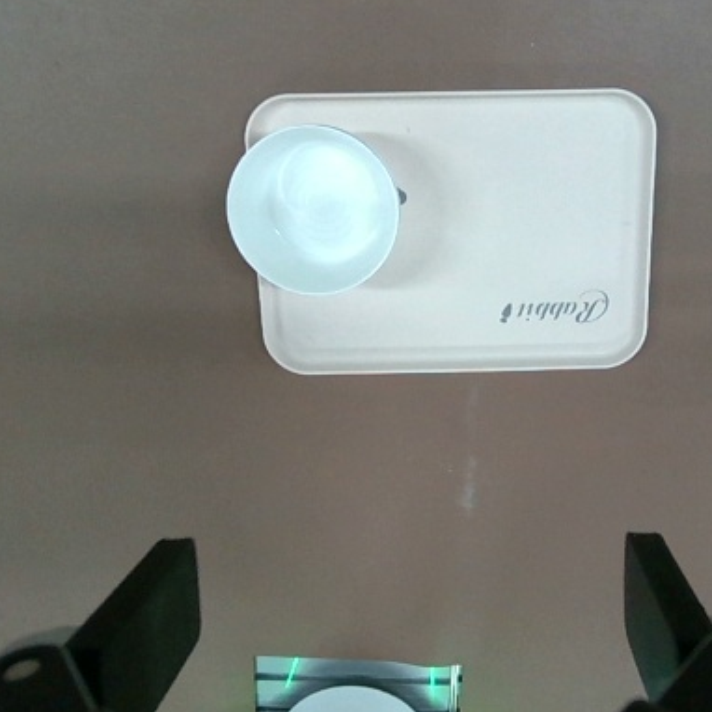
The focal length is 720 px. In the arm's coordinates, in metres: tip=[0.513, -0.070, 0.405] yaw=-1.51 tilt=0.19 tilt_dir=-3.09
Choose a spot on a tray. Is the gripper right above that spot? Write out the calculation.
Tray: pixel (548, 196)
Going straight down, the gripper lands at: (447, 209)
Offset right in the image ≈ 0.078 m
Offset up in the image ≈ 0.009 m
Image right, in the arm's axes = (cos(yaw), sin(yaw)) = (cos(-1.51), sin(-1.51)) = (0.061, -0.998)
Image up, in the arm's axes = (-sin(yaw), cos(yaw)) = (0.998, 0.061)
Move = offset right × image right + offset up × image up = 0.078 × (0.061, -0.998) + 0.009 × (0.998, 0.061) = (0.014, -0.077) m
New position = tip + move = (0.513, -0.070) + (0.014, -0.077) = (0.527, -0.147) m
Length of the move = √(0.014² + (-0.077)²) = 0.078 m
Lined up (within 0.02 m)? 0.078 ≥ 0.02, so no
